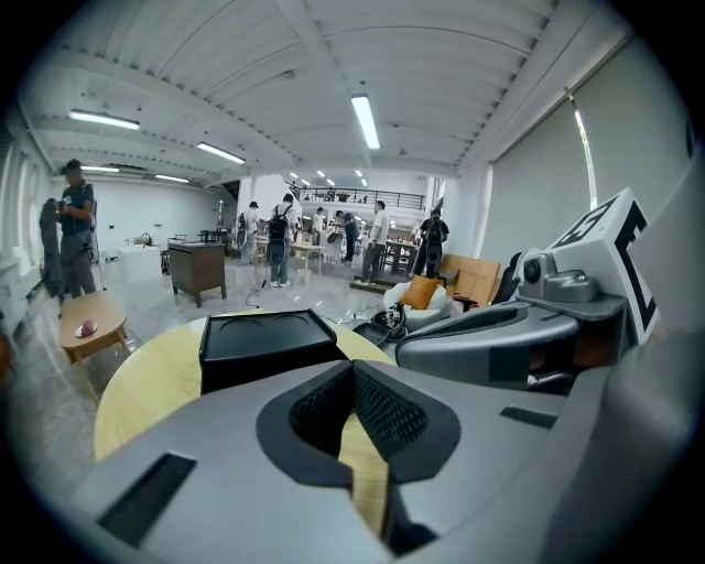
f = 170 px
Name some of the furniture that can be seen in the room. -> Round table, small wooden table, brown cabinet
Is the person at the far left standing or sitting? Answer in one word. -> Standing
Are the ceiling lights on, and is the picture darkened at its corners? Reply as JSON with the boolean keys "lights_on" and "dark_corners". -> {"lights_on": true, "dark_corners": true}
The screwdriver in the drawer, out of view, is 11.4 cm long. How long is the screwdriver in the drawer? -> 11.4 cm
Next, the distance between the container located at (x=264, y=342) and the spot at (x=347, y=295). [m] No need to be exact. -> About 2.9 m, straight-line.
